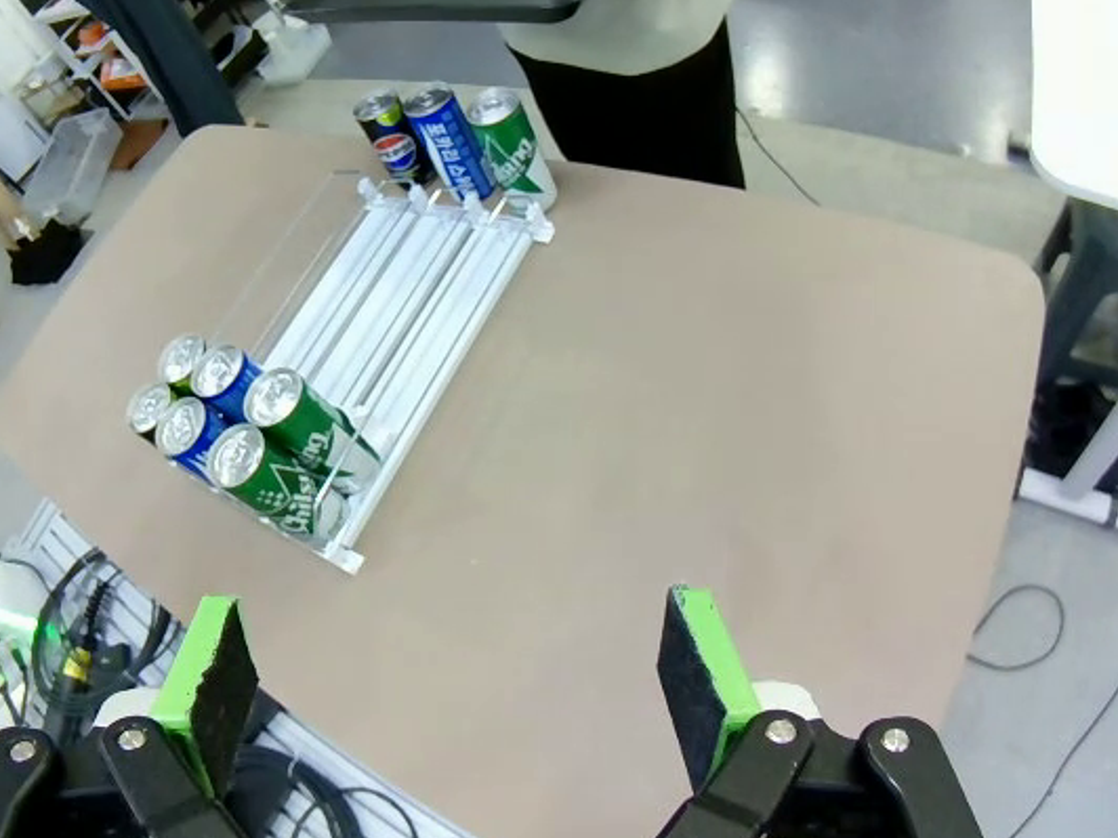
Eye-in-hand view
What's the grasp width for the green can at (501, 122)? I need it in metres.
0.052 m
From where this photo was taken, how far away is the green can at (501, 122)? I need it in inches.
26.2 in
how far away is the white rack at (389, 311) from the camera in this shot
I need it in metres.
0.760 m
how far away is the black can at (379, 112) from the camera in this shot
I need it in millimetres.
764 mm
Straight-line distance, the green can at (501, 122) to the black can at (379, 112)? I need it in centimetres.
16.3 cm
